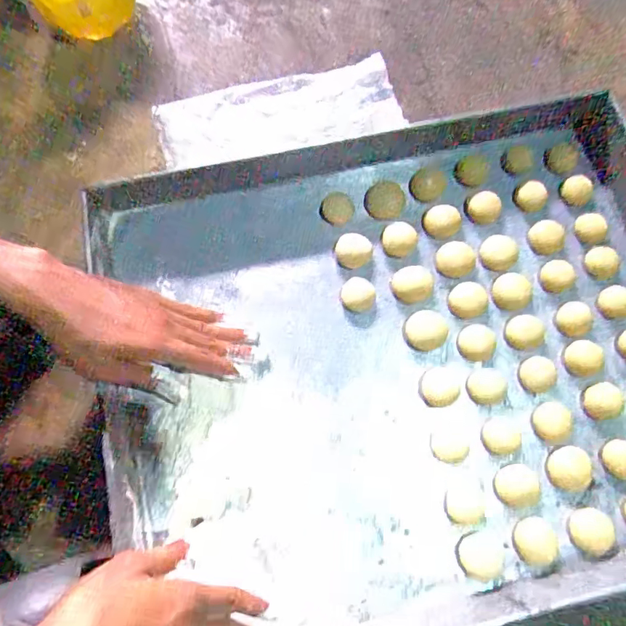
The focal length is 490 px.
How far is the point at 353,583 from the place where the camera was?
15.48 inches

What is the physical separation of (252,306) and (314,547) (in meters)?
0.216

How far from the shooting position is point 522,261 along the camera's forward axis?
0.464m

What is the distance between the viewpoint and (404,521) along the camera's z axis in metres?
0.415

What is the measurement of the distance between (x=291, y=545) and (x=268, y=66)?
471 mm

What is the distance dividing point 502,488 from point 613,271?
224mm

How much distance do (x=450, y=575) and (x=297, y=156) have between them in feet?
1.268

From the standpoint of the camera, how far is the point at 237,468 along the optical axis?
1.359 feet

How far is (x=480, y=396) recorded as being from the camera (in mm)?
438

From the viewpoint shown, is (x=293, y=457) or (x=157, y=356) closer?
(x=157, y=356)

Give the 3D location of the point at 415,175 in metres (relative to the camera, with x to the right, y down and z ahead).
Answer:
(0.103, -0.139, 0.491)

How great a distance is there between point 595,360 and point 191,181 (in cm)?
40.3

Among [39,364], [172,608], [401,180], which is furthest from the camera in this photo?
[401,180]

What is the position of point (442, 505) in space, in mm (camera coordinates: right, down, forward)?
(112, 166, 419)

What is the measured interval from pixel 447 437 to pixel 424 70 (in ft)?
1.285

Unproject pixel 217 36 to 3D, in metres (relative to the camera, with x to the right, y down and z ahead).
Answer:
(-0.104, -0.302, 0.532)

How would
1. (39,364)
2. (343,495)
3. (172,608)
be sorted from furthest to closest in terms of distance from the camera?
(343,495), (39,364), (172,608)

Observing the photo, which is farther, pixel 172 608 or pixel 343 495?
pixel 343 495

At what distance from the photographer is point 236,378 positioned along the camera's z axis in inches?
16.76

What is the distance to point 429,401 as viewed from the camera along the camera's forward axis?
440 millimetres

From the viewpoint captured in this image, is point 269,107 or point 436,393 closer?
point 436,393

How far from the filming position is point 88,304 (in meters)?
0.359

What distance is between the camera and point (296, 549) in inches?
15.90
